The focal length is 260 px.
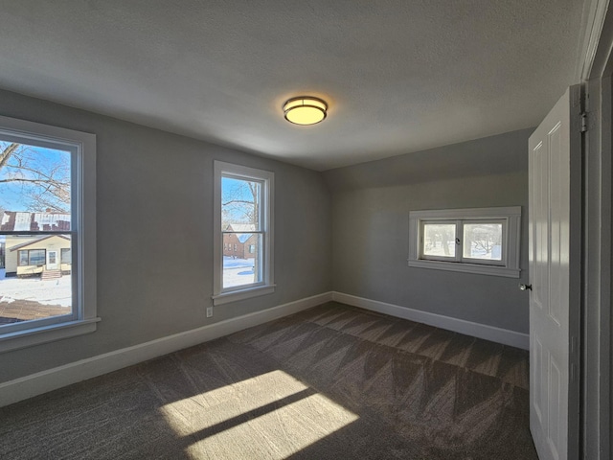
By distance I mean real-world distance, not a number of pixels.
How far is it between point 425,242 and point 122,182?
12.7ft

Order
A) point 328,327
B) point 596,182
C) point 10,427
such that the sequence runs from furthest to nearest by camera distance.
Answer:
point 328,327
point 10,427
point 596,182

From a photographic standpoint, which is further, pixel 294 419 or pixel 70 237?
pixel 70 237

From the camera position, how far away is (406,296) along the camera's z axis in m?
3.96

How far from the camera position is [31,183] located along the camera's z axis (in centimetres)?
213

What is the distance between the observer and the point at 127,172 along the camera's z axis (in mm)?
2545

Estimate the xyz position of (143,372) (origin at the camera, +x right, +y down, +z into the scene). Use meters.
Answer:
(-1.53, 1.33, 2.45)

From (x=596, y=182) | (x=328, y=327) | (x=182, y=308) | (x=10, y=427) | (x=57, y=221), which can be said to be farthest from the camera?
(x=328, y=327)

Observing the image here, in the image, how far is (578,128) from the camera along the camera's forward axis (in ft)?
3.77

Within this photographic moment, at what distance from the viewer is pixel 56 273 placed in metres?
2.25

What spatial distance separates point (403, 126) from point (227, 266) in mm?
2635

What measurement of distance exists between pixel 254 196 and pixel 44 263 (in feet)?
7.36

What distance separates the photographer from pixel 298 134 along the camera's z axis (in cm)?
285

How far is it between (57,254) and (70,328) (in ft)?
2.11

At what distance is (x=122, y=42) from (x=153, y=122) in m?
1.19

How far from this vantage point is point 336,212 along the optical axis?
4.82m

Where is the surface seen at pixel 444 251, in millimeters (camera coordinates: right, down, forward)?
(1965, 306, 3717)

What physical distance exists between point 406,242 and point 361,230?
79cm

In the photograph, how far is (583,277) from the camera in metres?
1.12

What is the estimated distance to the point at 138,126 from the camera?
2.61m

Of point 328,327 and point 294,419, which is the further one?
point 328,327

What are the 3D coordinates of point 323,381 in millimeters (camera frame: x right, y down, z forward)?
(150, 1359, 2344)
